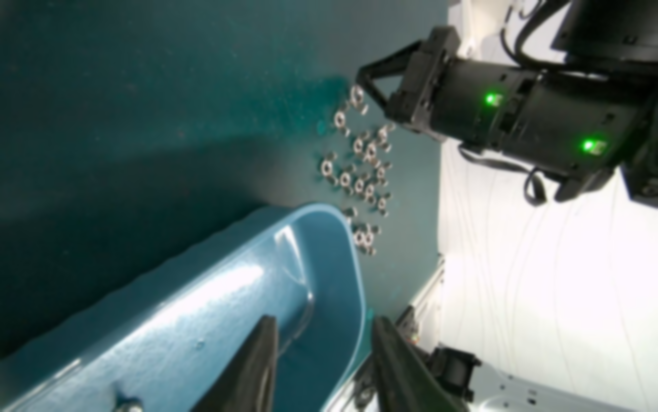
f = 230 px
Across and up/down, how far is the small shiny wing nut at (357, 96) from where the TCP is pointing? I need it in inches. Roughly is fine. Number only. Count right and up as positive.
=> 1, 3
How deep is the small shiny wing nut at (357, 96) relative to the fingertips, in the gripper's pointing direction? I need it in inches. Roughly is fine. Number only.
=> 9
